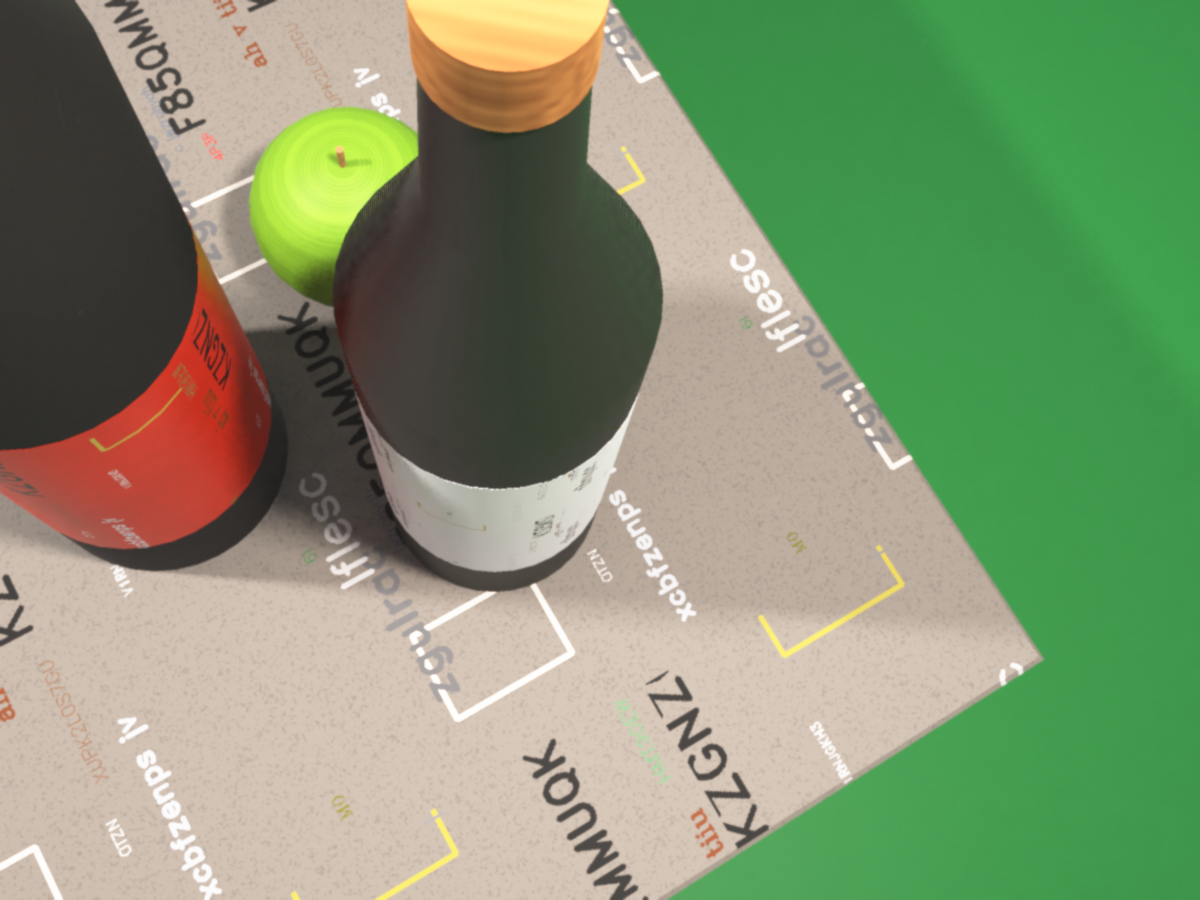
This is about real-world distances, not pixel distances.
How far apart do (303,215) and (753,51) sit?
102.0 cm

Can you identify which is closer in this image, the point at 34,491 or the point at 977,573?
the point at 34,491

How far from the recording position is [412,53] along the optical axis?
199 millimetres

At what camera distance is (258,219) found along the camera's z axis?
1.468 feet

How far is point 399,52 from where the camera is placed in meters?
0.524

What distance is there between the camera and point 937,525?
488mm

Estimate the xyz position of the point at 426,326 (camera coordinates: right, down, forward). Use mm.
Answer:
(-35, -25, 264)

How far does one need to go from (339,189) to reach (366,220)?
161mm

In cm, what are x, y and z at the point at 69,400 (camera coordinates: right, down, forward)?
(-12.0, -1.1, 29.4)

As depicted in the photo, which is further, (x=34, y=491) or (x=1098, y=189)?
(x=1098, y=189)

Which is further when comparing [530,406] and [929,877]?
[929,877]

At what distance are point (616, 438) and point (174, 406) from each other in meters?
0.115

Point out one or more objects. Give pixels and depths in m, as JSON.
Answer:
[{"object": "bottle", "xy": [498, 297], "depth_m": 0.253}]

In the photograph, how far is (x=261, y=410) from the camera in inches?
16.48

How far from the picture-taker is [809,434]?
49.4 cm

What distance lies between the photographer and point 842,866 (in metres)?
1.141

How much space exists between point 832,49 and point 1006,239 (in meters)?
0.272

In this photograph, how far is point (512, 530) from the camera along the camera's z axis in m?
0.370
